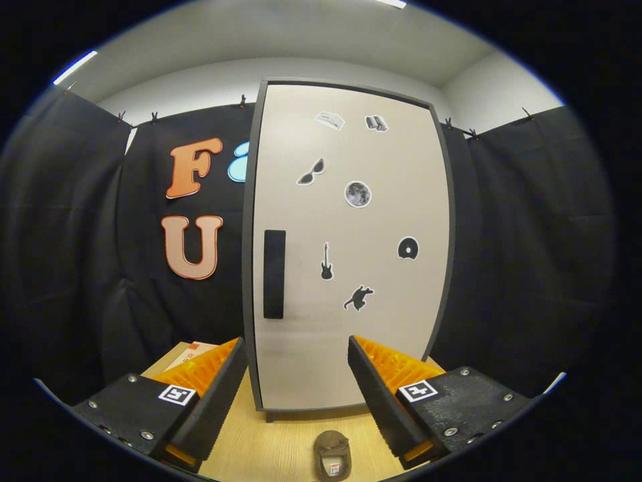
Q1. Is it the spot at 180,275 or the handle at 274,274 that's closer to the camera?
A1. The handle at 274,274

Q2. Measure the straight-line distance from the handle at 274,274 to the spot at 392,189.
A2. About 24.3 centimeters

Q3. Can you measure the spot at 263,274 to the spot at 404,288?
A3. About 23.6 centimeters

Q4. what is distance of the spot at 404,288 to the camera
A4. About 35.2 centimeters

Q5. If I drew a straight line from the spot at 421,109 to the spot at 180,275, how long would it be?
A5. About 105.0 centimeters

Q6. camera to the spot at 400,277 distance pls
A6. About 35.0 centimeters

